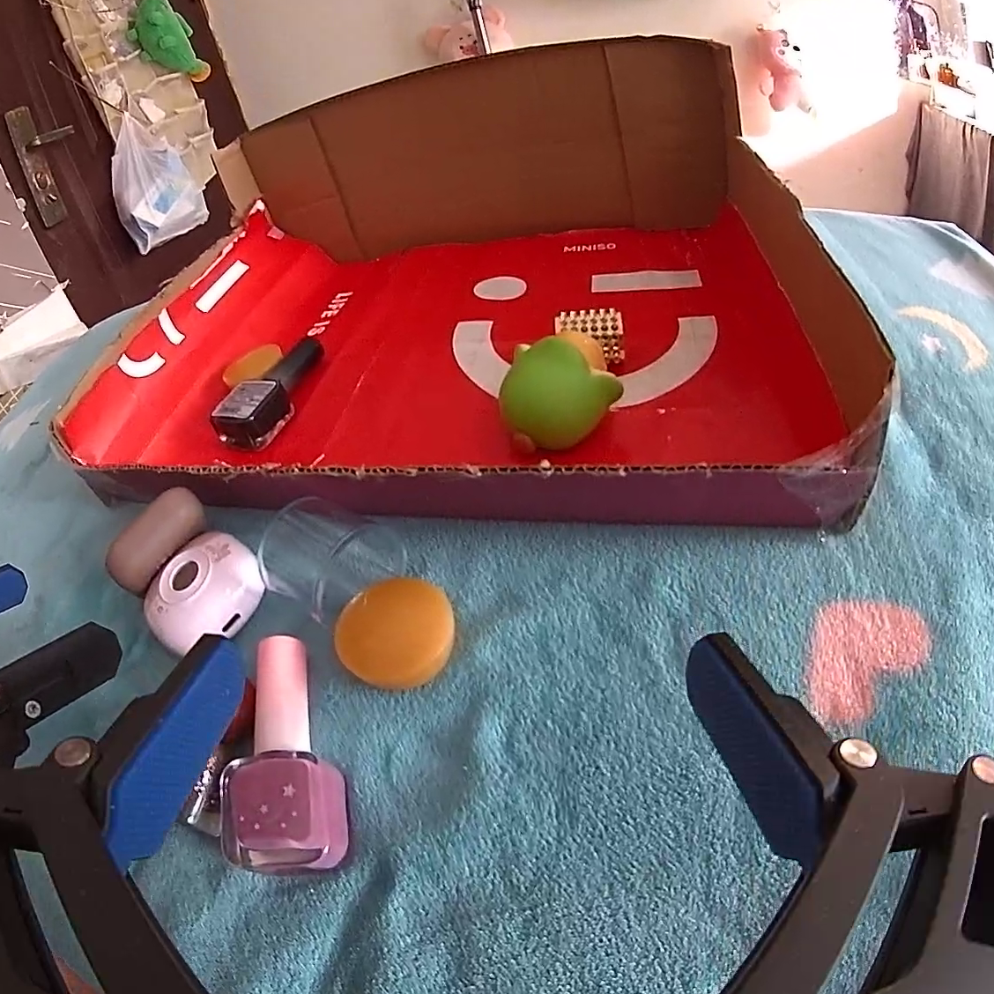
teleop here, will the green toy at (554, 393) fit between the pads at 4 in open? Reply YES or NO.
YES
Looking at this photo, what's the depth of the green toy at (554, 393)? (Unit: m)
roughly 0.192 m
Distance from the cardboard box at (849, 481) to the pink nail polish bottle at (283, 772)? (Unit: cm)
roughly 18.1 cm
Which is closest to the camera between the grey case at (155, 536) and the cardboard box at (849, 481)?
the cardboard box
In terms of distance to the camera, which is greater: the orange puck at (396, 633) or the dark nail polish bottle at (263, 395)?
the dark nail polish bottle
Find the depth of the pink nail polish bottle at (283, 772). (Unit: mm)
roughly 129 mm
